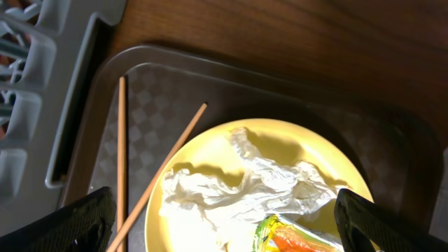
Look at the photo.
Which way, and how far, should the hand shift sideways to be centered on the yellow plate at (288, 143)?
right by 58 millimeters

Along the approach direction, how far must the gripper still advance to reach the yellow plate at (288, 143)?
102 millimeters

